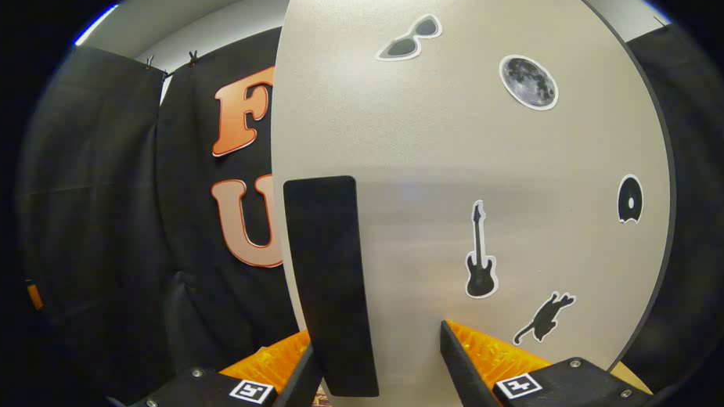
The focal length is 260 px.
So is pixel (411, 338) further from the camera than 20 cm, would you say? No.
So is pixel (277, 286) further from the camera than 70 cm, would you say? No.
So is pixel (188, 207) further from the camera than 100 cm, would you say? No.
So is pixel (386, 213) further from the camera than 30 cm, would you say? No.
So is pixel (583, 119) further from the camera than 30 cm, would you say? No.
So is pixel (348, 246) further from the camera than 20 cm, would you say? No.
